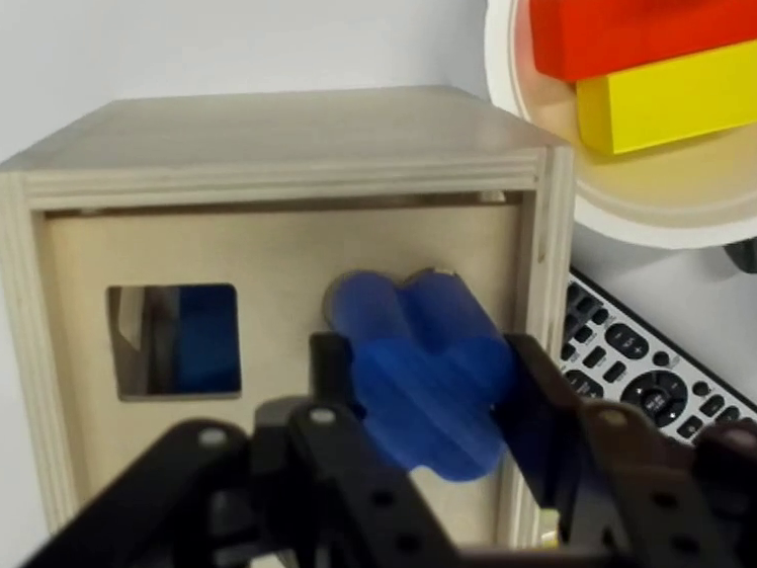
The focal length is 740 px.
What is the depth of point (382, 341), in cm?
15.8
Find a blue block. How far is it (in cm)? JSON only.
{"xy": [430, 420], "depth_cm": 15.7}
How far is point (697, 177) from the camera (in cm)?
28.0
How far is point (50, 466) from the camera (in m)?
0.202
